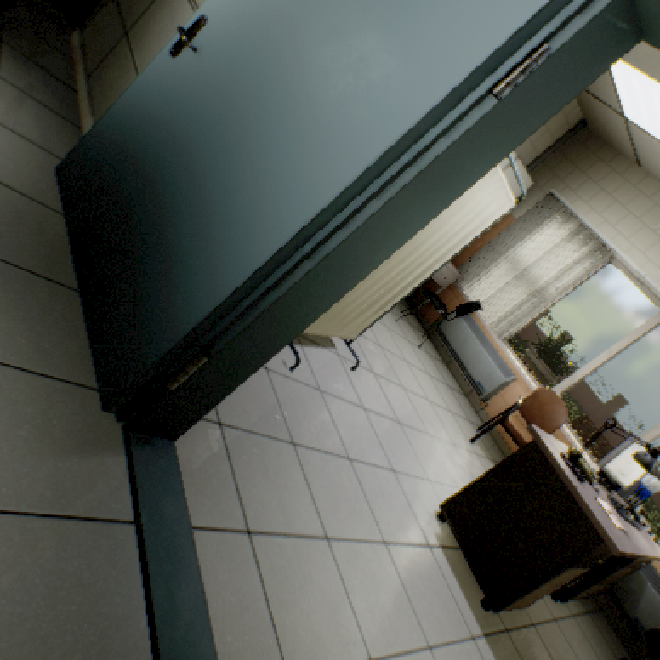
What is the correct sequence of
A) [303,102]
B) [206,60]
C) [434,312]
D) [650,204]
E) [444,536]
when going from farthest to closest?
1. [434,312]
2. [650,204]
3. [444,536]
4. [206,60]
5. [303,102]

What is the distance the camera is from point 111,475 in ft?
6.00

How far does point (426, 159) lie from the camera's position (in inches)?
61.2

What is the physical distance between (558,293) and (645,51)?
2.80m

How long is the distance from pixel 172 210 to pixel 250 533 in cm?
126

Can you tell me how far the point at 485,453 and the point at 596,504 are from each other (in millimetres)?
2408

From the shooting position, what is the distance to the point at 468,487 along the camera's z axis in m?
3.52

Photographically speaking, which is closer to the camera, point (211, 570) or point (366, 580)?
point (211, 570)

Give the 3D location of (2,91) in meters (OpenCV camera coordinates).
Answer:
(-1.70, -1.25, 2.86)

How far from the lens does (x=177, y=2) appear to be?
125 inches

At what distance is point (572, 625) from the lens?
4.26 metres

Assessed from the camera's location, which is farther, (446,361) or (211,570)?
(446,361)

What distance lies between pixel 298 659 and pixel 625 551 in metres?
1.95

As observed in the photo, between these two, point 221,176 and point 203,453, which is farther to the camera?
point 203,453

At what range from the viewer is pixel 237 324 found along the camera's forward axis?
1814 mm

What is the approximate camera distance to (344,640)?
85.6 inches

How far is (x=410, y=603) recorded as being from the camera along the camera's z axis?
2703 millimetres

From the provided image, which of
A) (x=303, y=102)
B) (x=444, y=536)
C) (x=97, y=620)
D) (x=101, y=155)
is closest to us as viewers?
(x=97, y=620)

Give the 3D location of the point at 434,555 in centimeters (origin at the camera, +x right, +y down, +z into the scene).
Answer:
(62, 130, 323)

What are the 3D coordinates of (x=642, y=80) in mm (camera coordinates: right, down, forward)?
(2770, -2211, 4546)

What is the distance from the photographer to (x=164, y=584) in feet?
5.53

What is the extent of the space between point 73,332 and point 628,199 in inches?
247

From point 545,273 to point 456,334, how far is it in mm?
1313
